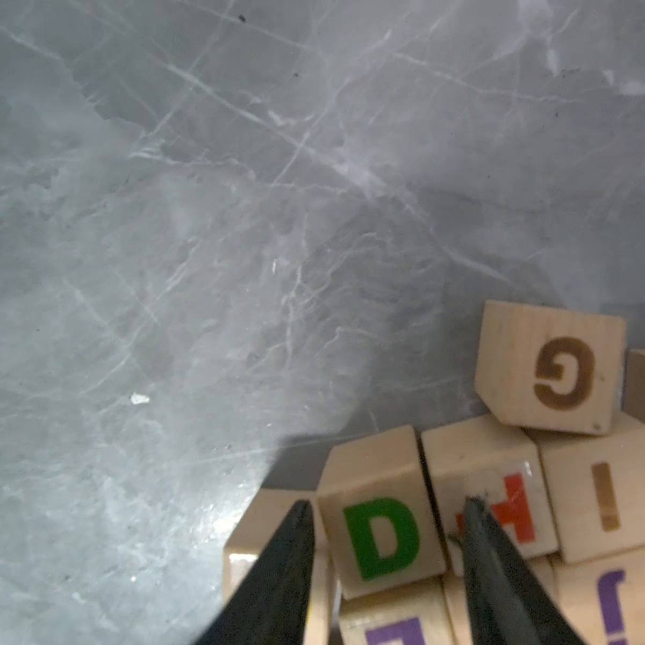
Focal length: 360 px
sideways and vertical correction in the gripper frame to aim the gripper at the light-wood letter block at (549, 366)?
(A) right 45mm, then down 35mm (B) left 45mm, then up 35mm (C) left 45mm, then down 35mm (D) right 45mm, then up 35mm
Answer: D
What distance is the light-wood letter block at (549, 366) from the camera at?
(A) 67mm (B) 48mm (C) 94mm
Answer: C
